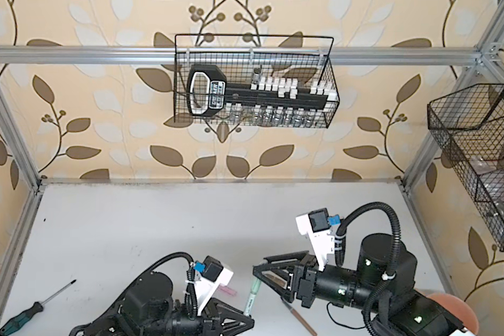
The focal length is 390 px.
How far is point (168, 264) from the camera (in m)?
0.71
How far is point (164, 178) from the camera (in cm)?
125.3
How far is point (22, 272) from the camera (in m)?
1.04
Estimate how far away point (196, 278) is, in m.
0.64
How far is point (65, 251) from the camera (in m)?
1.08
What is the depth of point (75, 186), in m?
1.22
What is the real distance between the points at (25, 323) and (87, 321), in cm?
39.3
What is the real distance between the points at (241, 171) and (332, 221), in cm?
66.0
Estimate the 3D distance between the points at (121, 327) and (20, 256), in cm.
58.0
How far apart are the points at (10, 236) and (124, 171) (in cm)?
38.5
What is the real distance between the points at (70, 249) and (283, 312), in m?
0.59
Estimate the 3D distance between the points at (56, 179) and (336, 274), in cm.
96.9
